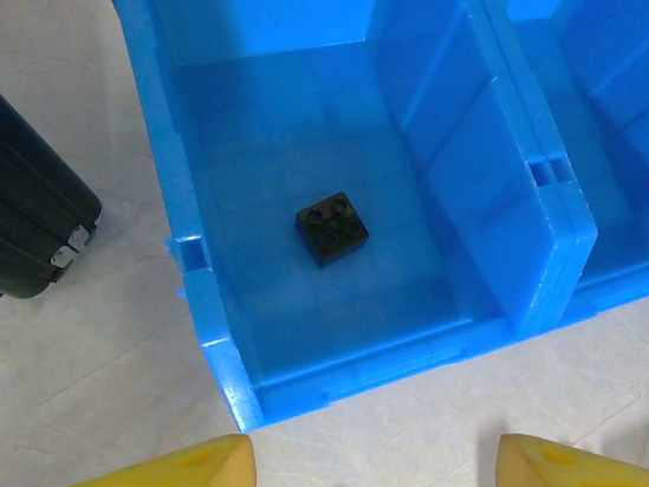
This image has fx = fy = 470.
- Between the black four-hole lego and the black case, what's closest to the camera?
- The black case.
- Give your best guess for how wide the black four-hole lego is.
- 3.4 cm.
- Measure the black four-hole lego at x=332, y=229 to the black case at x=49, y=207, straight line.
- 13.6 cm.
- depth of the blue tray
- 19.5 cm.
